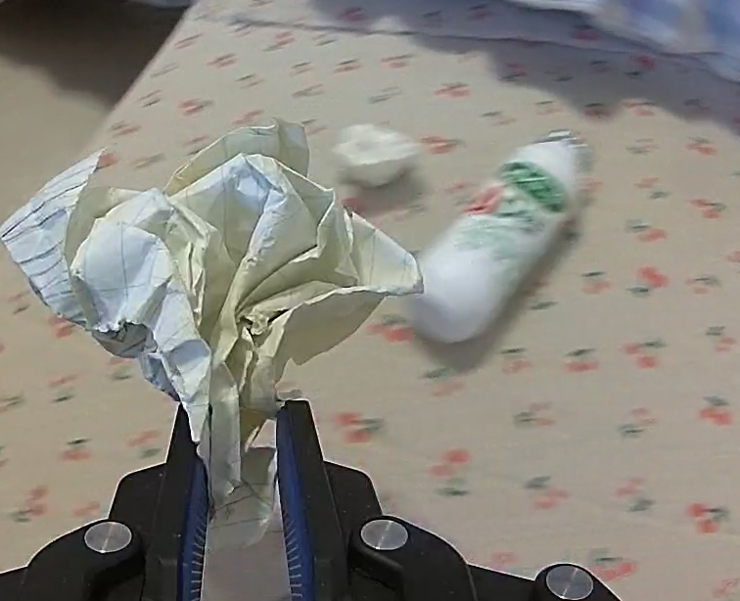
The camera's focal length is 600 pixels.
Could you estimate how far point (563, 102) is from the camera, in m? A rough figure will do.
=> 0.32 meters
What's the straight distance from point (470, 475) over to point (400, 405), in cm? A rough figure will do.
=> 4 centimeters
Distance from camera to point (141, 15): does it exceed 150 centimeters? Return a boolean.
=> false
